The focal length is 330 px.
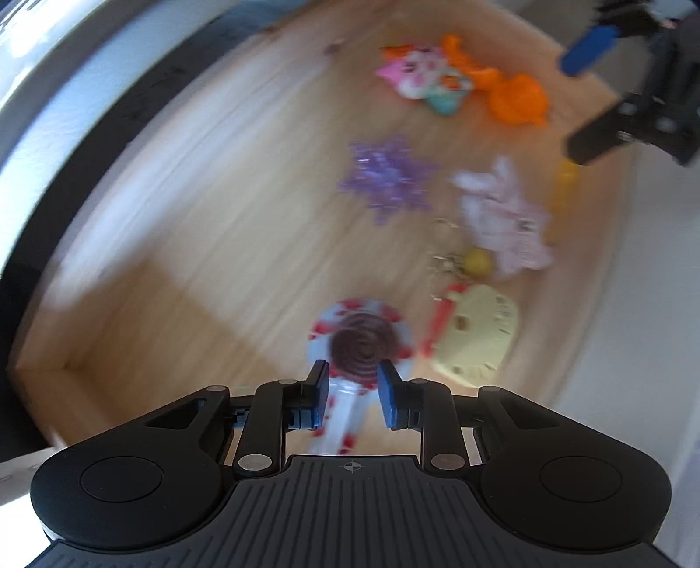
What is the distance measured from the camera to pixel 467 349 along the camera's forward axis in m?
0.174

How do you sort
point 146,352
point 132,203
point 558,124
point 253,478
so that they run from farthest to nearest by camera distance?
1. point 558,124
2. point 146,352
3. point 132,203
4. point 253,478

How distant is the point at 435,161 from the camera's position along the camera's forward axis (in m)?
0.203

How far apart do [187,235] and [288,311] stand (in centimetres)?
8.1

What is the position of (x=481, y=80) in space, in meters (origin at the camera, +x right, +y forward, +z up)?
(0.100, 0.198, 0.159)

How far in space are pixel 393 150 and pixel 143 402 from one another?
0.760 ft

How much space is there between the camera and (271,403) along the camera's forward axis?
0.280 feet

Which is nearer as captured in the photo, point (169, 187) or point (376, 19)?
point (169, 187)

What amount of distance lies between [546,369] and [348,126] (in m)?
0.211

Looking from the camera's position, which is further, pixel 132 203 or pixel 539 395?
pixel 539 395

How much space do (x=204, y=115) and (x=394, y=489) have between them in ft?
0.616

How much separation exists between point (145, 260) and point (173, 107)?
0.097 metres

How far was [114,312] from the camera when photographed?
174mm

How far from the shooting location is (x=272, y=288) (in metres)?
0.187

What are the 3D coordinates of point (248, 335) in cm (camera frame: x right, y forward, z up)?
(-5.9, 18.2, -2.7)

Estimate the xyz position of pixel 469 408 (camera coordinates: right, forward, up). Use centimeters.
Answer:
(3.5, 8.7, -3.5)

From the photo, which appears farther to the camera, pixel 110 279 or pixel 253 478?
pixel 110 279

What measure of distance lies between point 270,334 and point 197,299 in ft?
0.165

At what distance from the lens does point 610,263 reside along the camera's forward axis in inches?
7.84

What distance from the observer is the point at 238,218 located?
0.621 ft

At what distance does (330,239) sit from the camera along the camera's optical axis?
0.632 feet

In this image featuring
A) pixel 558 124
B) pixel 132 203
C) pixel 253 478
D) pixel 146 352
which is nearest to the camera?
pixel 253 478

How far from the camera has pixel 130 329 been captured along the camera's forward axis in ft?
0.574
